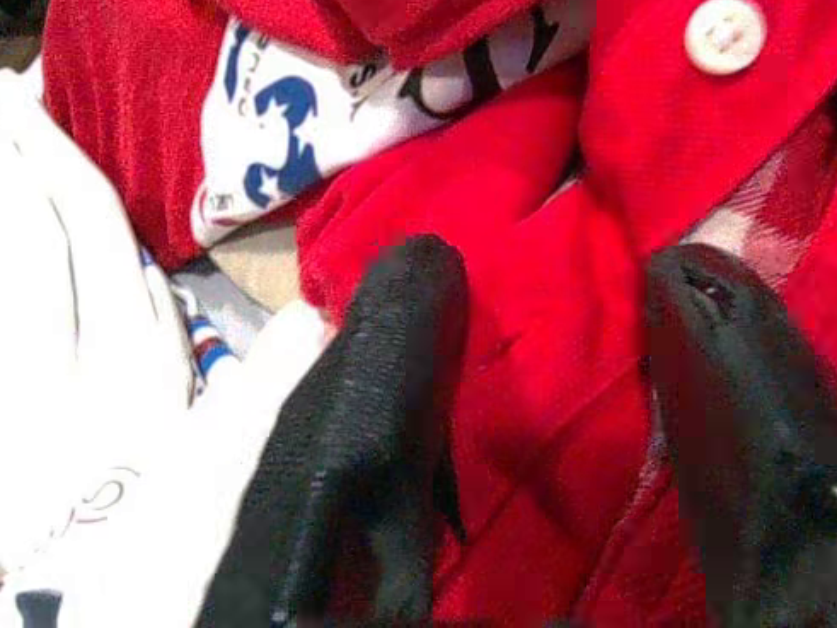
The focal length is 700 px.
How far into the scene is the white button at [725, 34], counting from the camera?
About 9.7 centimeters from the camera.
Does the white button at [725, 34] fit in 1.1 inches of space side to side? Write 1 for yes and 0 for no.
1
